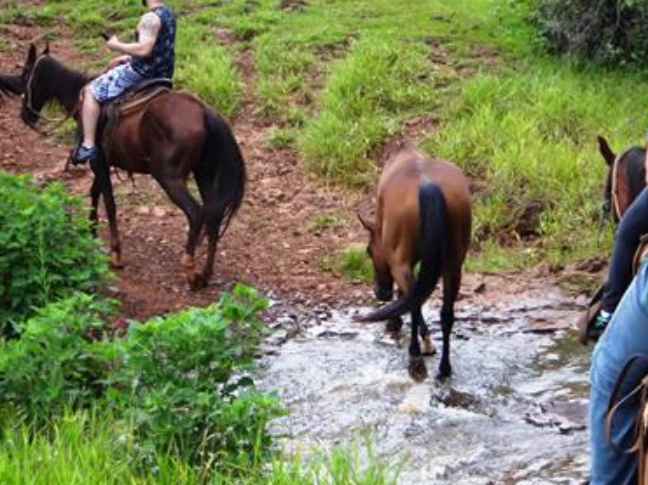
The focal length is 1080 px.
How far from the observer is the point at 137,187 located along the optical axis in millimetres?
11333

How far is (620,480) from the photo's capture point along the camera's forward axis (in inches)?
151

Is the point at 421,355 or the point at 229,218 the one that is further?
the point at 229,218

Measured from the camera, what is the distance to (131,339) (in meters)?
4.82

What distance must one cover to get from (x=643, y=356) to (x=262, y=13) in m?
12.0

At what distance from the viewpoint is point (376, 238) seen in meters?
7.53

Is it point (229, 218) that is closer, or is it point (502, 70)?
point (229, 218)

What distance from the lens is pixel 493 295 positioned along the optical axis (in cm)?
864

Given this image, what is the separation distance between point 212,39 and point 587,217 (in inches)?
255

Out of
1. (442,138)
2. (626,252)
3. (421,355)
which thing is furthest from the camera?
(442,138)

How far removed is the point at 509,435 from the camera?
244 inches

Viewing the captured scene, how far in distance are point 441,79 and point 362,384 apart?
6157 millimetres

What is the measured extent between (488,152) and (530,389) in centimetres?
410

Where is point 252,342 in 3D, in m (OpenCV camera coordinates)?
(-0.33, 0.47, 5.02)

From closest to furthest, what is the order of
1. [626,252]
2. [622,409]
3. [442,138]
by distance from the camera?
[622,409], [626,252], [442,138]

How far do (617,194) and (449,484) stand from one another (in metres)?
2.58

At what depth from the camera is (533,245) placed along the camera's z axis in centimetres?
944

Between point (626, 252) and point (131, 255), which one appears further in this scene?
point (131, 255)

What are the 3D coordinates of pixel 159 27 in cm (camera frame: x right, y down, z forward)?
(-134, -177, 879)

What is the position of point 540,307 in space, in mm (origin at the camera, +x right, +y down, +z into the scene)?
(1628, 495, 8324)

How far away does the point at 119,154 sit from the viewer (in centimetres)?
940

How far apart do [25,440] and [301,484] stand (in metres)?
1.09

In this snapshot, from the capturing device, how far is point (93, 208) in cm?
984
